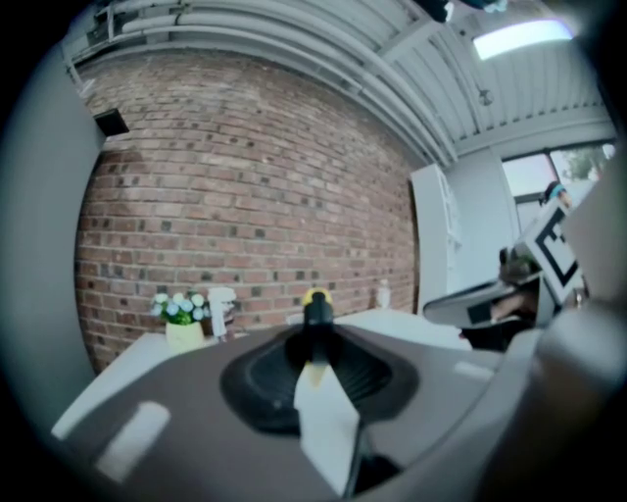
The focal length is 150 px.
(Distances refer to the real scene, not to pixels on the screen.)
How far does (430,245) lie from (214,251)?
144.6cm

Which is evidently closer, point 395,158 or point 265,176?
point 265,176

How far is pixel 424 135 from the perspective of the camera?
47.15 inches

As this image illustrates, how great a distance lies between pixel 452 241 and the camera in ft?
3.470

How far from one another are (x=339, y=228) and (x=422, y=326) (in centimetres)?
61.6

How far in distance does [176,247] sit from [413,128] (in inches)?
89.59

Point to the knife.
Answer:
[316, 312]

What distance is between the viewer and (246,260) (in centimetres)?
53.0

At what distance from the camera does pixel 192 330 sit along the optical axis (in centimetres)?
34.7

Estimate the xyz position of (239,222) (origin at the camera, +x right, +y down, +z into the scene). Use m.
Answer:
(-0.284, -0.112, 0.523)

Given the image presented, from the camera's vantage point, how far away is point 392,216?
3.379 feet

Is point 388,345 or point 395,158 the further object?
point 395,158

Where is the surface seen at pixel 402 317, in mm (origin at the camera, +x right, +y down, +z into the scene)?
(458, 343, 666)

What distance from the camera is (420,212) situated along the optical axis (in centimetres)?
111.9

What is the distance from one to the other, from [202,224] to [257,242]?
0.216 metres

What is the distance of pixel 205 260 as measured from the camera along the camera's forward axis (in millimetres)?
456

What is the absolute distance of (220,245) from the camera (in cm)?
48.7

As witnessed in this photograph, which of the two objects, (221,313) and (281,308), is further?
(281,308)
